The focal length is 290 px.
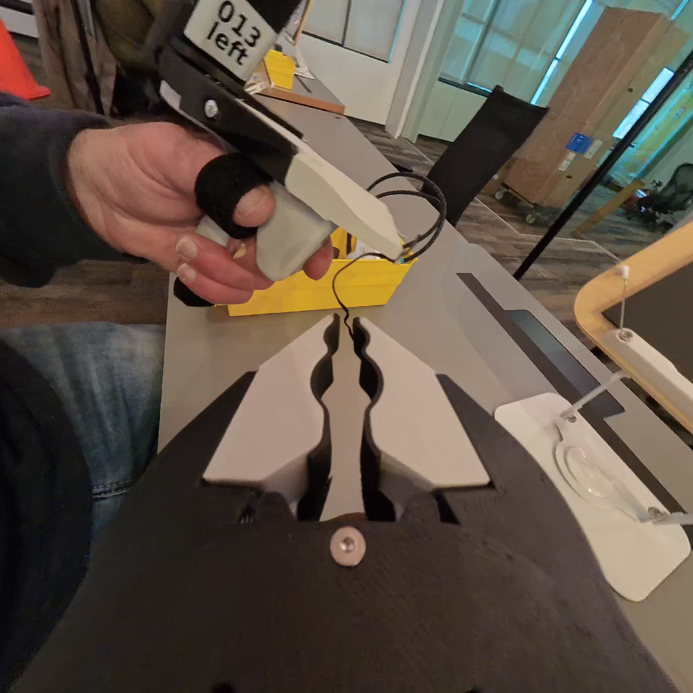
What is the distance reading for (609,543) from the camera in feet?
1.08

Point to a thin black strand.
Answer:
[334, 284]

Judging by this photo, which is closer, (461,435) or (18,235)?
(461,435)

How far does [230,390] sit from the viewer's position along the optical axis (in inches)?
3.44

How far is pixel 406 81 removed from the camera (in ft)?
13.71

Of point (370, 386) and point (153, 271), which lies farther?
point (153, 271)

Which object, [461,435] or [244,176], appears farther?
[244,176]

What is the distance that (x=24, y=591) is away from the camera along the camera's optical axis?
0.645 feet

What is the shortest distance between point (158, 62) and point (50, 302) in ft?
4.82

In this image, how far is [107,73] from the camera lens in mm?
1413

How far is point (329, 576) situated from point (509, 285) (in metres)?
0.79

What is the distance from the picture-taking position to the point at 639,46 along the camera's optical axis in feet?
7.68

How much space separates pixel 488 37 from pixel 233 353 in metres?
6.14

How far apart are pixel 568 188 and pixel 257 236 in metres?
4.24

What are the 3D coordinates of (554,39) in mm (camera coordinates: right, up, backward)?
(3083, 4543, -4308)

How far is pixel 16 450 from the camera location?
0.760ft

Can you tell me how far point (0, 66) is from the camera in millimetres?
2092

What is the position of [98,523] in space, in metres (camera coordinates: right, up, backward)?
(-0.216, -0.154, -0.254)
